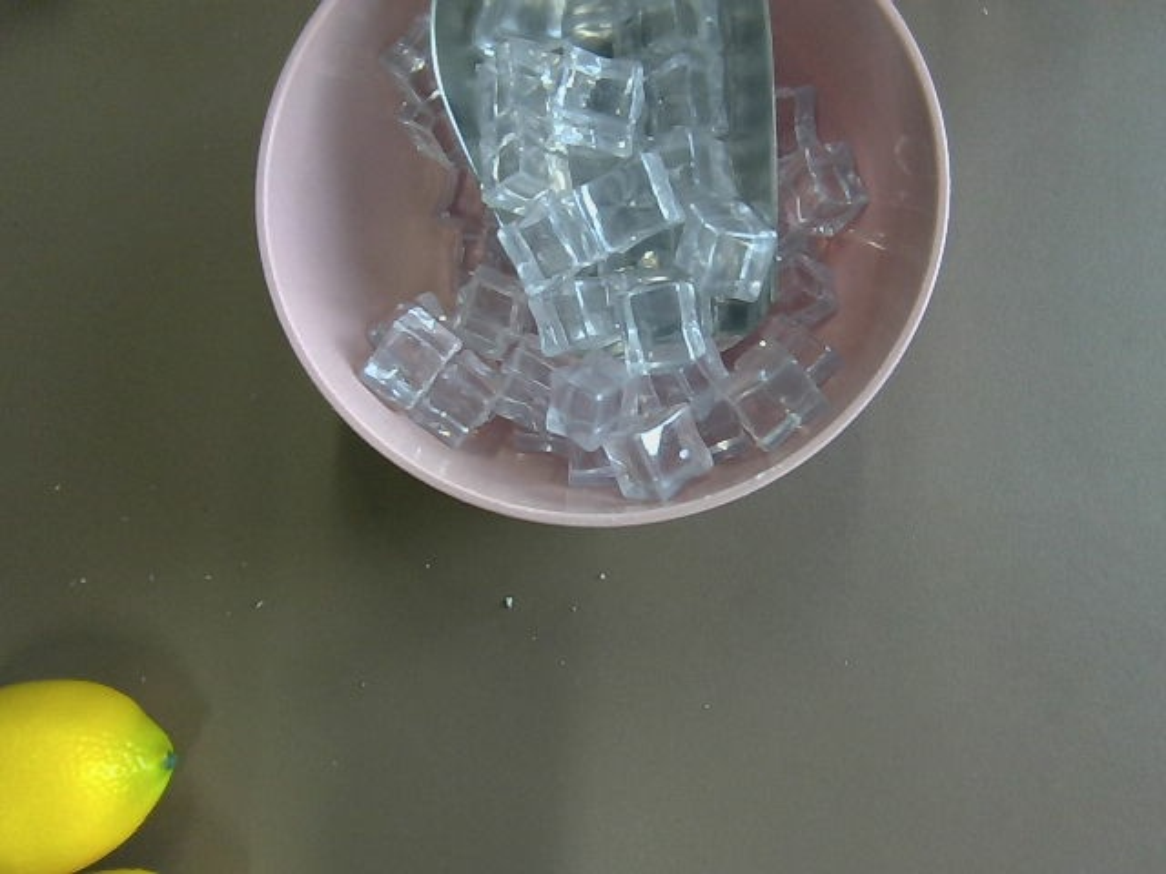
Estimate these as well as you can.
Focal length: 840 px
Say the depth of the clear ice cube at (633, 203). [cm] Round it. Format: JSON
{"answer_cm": 25}

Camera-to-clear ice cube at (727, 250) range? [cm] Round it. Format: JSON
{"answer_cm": 25}

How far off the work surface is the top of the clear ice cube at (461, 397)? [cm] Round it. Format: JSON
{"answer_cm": 6}

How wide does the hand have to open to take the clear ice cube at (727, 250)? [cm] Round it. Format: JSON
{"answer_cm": 3}

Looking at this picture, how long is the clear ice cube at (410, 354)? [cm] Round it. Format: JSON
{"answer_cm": 3}

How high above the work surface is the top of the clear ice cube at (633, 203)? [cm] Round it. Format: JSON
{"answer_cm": 10}

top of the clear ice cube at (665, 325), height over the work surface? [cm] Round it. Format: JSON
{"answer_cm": 9}

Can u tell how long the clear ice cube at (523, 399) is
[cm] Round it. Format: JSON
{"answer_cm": 3}

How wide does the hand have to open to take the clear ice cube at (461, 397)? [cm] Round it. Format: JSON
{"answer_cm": 3}

